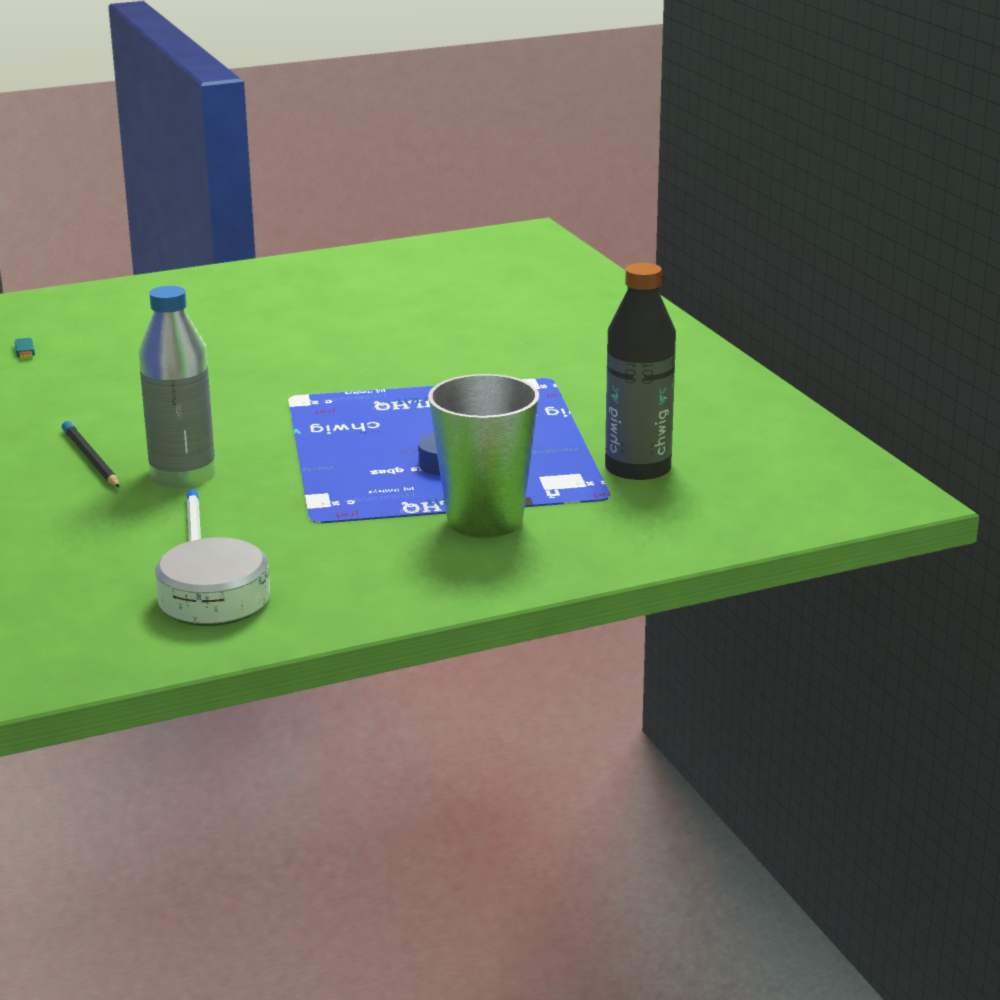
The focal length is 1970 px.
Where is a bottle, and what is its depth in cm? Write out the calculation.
Location: (176, 394)
Edges: (167, 286), (183, 487)
Apparent size = √((183 - 167)² + (487 - 286)²) = 202 px
Real size ≈ 17.3 cm
Depth = focal length · real size / apparent size = 1970 · 17.3 / 202 = 168.7 cm
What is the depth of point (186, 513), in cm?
164.1
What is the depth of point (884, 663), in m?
2.107
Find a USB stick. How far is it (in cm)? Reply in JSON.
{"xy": [24, 348], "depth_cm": 195.8}
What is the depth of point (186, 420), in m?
1.660
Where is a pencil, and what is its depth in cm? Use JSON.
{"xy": [193, 515], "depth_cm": 161.7}
